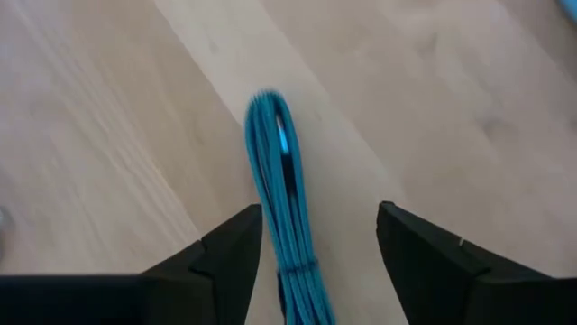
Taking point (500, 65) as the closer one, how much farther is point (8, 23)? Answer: approx. 3.4 cm
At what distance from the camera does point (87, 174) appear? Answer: approx. 15.5 cm
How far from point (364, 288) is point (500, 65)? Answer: approx. 12.3 cm
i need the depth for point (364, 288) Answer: approx. 13.4 cm
